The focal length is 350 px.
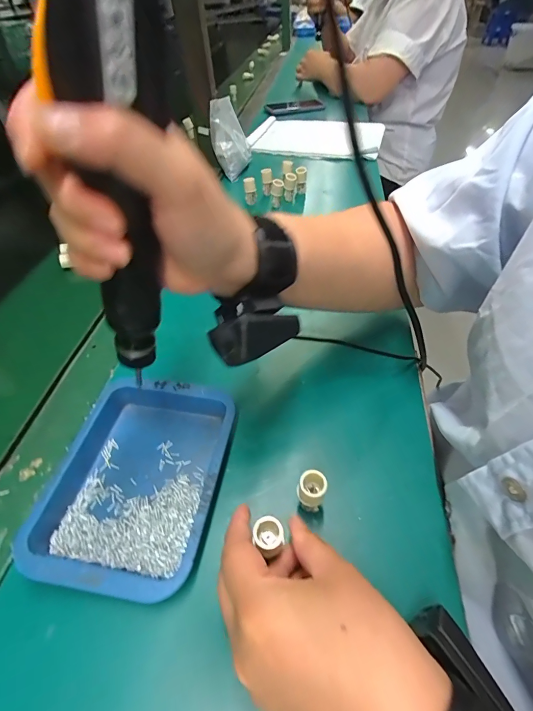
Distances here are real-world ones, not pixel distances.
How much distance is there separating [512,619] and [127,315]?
28.8cm

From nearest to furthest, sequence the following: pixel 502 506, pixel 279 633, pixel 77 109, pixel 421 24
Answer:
1. pixel 77 109
2. pixel 279 633
3. pixel 502 506
4. pixel 421 24

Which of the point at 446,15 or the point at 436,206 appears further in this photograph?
the point at 446,15

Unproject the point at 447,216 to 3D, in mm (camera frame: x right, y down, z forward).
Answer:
(138, -106, 263)

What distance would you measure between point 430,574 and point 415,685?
0.375 ft

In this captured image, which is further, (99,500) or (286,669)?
(99,500)

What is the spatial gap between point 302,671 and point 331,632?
19 millimetres

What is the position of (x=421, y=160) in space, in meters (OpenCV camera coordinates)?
(0.528, -0.663, 1.177)

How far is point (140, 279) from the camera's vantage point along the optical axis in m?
0.196

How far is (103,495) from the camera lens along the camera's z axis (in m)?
0.273

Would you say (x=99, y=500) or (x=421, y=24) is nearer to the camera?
(x=99, y=500)

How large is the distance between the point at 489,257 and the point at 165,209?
0.219 meters

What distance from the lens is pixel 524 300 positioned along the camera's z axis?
0.611 ft

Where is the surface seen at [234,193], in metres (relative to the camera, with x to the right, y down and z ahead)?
(-0.056, -0.286, 0.616)

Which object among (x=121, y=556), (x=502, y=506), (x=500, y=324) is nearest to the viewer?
(x=502, y=506)

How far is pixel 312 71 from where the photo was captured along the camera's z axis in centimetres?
108.5

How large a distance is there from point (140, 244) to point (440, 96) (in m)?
1.272

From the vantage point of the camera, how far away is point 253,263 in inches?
8.18

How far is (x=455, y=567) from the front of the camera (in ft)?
0.804

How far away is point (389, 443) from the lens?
0.318m

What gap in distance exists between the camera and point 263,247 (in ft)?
0.686

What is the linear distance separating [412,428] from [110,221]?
0.291 meters

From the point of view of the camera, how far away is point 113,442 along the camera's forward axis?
0.304m
